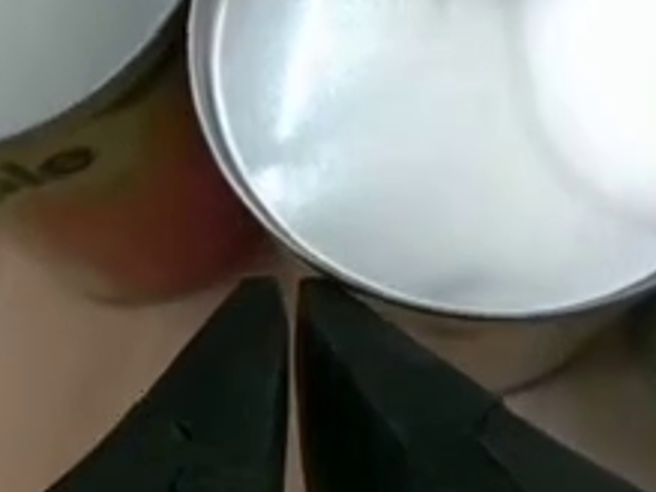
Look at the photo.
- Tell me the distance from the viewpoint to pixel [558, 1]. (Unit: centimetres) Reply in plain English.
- Close to 11.0 cm.
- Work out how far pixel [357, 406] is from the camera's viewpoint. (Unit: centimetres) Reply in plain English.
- The depth is 7.8 cm.
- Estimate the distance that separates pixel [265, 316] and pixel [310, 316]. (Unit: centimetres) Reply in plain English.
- Just about 0.5 cm.
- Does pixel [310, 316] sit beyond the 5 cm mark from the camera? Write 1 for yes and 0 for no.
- 1
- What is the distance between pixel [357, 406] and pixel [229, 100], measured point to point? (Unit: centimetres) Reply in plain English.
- It's about 4.4 cm.
